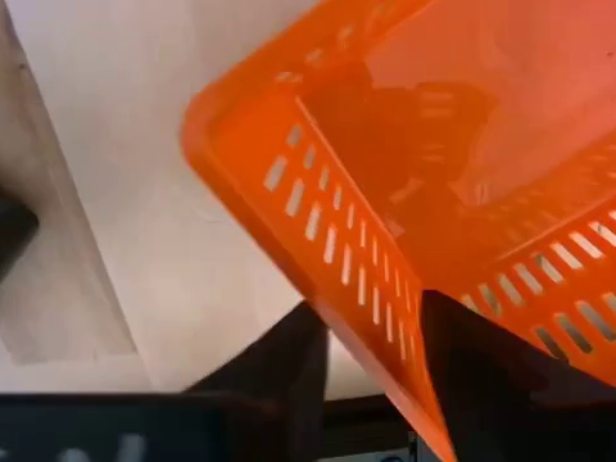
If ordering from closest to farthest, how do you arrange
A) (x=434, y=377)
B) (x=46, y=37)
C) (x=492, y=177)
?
(x=434, y=377), (x=46, y=37), (x=492, y=177)

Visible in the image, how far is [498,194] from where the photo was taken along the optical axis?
13.9 centimetres

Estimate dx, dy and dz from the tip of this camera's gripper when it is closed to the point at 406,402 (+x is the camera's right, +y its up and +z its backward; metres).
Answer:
(0.003, -0.020, 0.015)

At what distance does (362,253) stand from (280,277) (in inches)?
1.61

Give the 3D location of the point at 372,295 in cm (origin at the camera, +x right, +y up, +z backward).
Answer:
(1.7, -1.7, -10.6)

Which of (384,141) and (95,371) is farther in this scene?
(95,371)

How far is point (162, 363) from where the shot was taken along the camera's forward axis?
0.16 meters

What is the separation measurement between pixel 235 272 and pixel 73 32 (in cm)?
8.2

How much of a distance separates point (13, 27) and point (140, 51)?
0.104 ft

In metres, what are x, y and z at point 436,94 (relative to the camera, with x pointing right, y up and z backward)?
(0.039, 0.042, -0.125)

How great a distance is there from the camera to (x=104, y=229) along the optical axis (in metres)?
0.14

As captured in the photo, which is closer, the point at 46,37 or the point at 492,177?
the point at 46,37

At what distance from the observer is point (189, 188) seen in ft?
0.44

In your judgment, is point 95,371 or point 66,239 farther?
point 95,371

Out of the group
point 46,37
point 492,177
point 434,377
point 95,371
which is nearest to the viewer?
point 434,377

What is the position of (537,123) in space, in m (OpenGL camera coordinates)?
(0.074, 0.035, -0.129)

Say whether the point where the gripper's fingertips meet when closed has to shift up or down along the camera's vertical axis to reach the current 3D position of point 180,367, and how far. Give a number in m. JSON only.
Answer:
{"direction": "down", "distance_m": 0.033}

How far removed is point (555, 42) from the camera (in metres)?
0.12

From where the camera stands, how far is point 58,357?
6.29 inches

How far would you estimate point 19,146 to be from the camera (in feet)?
0.42

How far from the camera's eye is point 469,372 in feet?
0.25

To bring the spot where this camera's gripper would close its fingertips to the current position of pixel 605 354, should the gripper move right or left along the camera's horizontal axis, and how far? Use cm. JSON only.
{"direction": "right", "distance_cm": 6.6}

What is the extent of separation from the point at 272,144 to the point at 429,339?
0.194 ft

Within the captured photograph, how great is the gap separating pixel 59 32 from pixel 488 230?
0.467ft

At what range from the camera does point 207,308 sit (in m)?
0.15

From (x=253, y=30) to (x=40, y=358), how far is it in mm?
138

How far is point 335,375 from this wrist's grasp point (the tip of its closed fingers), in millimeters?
68
